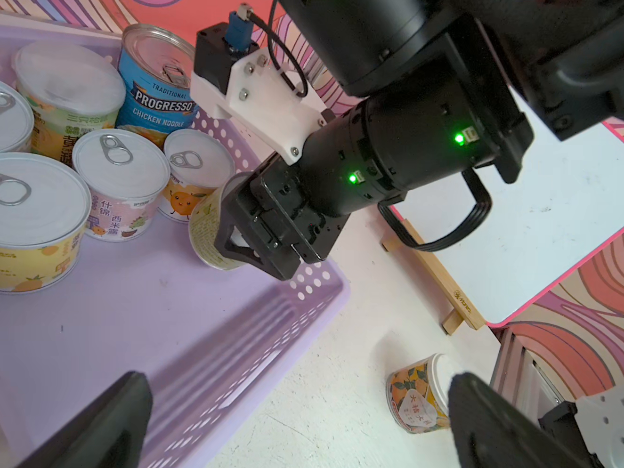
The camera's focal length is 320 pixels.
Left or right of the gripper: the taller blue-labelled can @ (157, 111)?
Left.
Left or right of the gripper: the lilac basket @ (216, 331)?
Left.
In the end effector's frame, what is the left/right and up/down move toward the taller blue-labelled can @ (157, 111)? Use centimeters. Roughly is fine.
Left by 14 centimeters, up by 3 centimeters.
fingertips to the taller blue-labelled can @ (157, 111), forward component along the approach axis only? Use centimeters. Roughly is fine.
25 centimeters.
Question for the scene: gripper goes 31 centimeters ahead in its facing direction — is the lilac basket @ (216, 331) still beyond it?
No.
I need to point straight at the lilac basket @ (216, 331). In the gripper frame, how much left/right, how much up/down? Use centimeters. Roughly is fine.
Left by 8 centimeters, down by 14 centimeters.
